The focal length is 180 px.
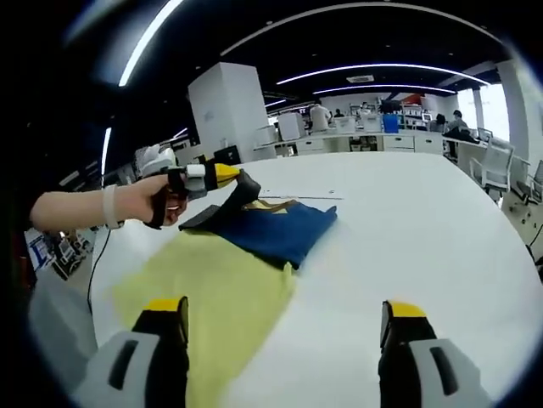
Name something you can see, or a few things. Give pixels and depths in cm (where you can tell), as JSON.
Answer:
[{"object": "white pillar", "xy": [225, 106], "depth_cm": 247.7}, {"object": "blue folded garment", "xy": [272, 225], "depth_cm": 33.1}, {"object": "yellow template sheet", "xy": [203, 290], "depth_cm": 22.6}, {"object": "white table", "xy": [423, 237], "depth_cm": 21.5}, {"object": "thin white strip", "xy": [300, 196]}]

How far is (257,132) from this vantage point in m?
2.60

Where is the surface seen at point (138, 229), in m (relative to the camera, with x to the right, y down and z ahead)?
(-0.586, 0.051, 0.556)

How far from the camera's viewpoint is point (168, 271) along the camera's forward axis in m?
0.28

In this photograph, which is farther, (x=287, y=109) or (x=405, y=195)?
(x=287, y=109)

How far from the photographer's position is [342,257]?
233 mm

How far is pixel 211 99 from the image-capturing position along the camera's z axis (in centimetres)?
250.2

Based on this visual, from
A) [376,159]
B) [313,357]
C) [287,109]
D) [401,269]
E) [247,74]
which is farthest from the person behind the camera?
[287,109]

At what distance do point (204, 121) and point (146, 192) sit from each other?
10.943 feet

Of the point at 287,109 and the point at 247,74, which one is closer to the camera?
the point at 247,74

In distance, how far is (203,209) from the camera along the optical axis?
0.56 m

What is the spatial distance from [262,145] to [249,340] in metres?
2.82

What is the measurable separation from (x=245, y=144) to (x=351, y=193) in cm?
282.7

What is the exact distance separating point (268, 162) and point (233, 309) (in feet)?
3.20

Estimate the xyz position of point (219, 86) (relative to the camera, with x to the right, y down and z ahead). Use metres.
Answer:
(-1.077, -2.245, 2.315)

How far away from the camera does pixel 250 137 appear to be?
2.92m

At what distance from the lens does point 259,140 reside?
8.752ft

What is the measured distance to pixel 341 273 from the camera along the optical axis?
0.21 metres
